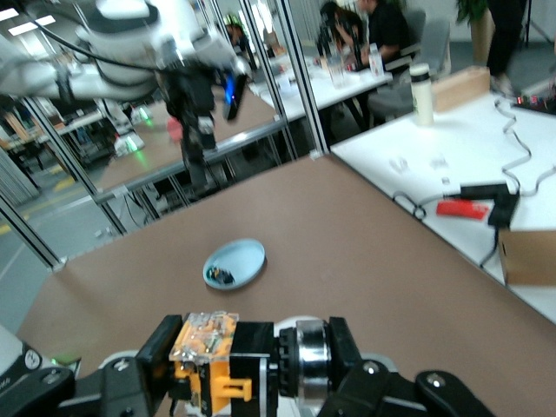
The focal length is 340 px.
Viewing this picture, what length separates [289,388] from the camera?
13.0cm

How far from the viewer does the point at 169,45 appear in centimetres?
46.9

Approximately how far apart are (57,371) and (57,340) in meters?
1.039

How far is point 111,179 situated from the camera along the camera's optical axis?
6.842 feet

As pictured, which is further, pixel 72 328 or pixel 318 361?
pixel 72 328

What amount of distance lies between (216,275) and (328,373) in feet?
2.696

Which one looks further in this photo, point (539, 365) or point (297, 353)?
point (539, 365)

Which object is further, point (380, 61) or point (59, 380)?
point (380, 61)

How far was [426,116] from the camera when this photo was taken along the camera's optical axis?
1.310m

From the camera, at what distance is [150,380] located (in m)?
0.118

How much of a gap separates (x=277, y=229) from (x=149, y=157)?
1488mm

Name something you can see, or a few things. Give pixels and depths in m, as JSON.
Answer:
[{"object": "switch", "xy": [208, 364], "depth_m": 0.125}]

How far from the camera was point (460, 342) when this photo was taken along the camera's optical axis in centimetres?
58.8

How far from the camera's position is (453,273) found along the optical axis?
711 millimetres

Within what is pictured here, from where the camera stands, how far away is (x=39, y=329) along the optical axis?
3.291 ft

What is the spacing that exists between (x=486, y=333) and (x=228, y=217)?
85.1 cm

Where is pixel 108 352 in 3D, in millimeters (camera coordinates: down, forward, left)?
(357, 835, 431)

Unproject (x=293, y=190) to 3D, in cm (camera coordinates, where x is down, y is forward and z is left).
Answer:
(-6.9, 121.9, -4.7)
